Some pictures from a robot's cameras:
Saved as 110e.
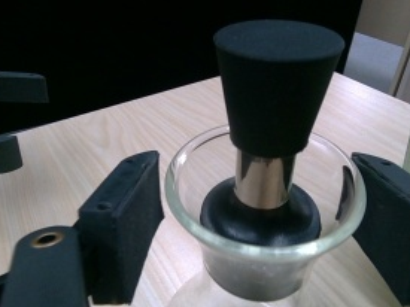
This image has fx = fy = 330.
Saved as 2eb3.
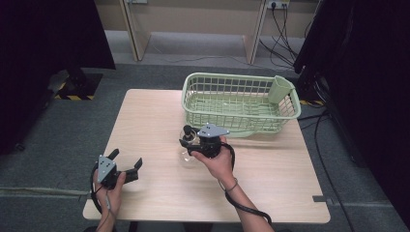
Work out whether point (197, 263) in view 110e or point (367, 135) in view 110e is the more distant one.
point (367, 135) in view 110e
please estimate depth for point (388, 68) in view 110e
about 1779 mm
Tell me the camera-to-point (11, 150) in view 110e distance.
about 201 mm
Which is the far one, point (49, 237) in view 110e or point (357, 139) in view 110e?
point (357, 139) in view 110e
